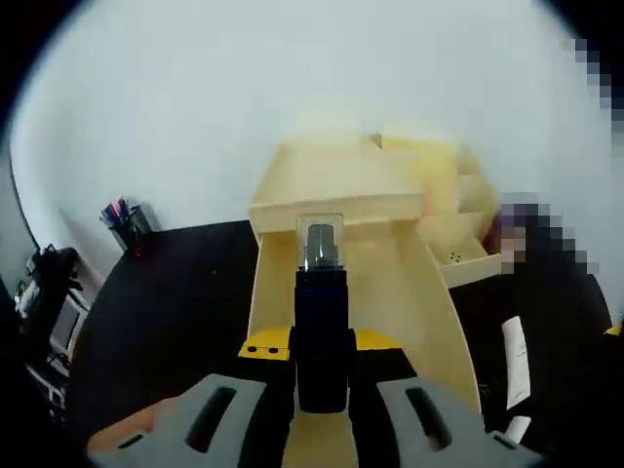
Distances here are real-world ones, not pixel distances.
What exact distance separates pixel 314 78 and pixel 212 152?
0.680 ft

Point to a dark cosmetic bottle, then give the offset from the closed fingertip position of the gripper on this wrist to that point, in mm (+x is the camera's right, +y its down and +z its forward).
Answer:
(322,312), offset (6, -12, -27)

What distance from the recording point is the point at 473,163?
0.924 ft

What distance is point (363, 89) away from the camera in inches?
9.84

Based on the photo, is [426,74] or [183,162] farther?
[183,162]

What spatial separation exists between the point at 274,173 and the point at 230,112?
0.582 ft

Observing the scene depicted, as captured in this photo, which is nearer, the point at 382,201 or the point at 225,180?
the point at 382,201

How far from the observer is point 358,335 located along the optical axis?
3.55 inches

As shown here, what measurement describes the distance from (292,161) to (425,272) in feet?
0.58

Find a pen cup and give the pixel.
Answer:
(127, 226)

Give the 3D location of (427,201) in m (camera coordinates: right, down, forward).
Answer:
(0.161, -0.048, 0.265)

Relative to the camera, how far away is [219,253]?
324 millimetres

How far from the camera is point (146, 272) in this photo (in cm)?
29.7

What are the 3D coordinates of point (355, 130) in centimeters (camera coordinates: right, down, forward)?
(6.2, -16.4, 29.3)

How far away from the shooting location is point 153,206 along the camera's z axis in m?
0.36

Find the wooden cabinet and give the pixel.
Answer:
(336, 175)

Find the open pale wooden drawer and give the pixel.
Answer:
[409, 292]

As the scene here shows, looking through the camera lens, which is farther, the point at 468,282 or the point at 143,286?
the point at 143,286

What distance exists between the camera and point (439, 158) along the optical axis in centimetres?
24.3

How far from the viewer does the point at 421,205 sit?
0.14 metres

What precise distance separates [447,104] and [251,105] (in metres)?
0.33
